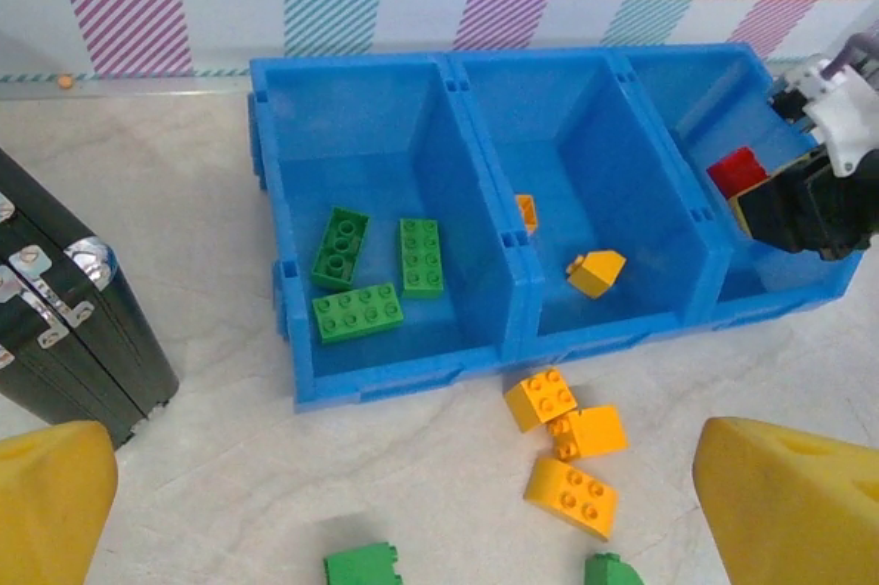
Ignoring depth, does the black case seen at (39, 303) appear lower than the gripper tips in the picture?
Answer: no
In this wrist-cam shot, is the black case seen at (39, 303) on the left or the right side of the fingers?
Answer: left
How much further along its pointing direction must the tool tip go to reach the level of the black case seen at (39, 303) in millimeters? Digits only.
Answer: 109
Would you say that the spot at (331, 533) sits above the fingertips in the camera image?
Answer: no
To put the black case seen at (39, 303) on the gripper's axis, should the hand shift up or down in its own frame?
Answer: down
